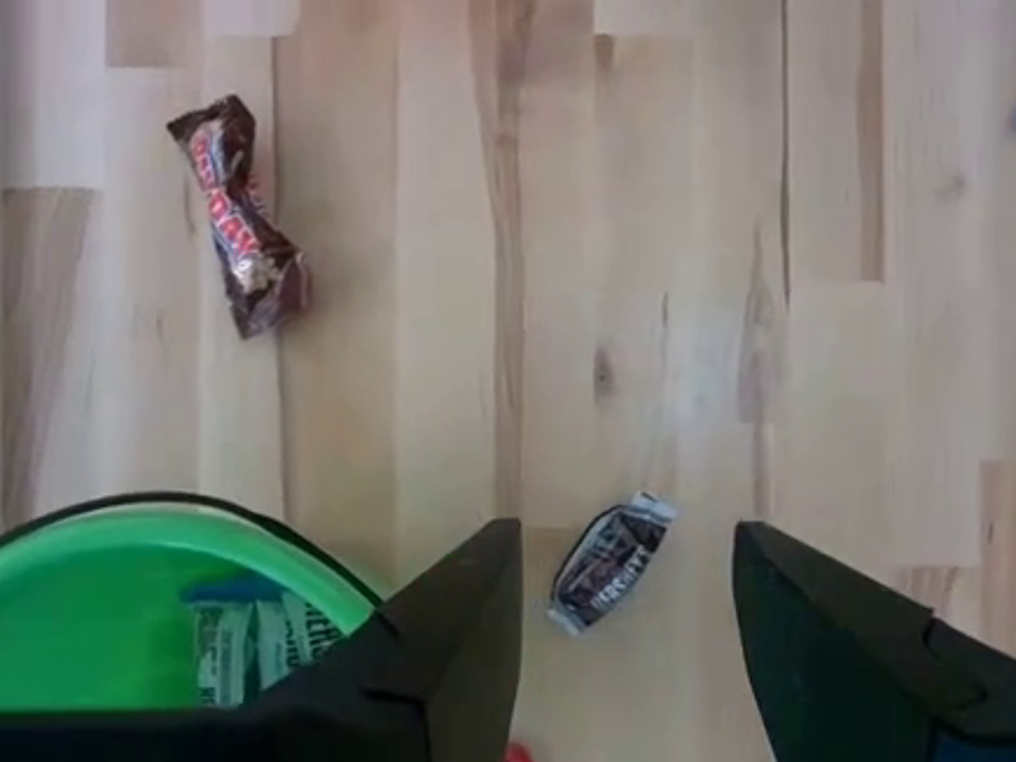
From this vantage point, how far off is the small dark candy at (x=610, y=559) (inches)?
12.7 in

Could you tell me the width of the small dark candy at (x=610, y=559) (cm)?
3.1 cm

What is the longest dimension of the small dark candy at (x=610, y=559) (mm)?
68 mm

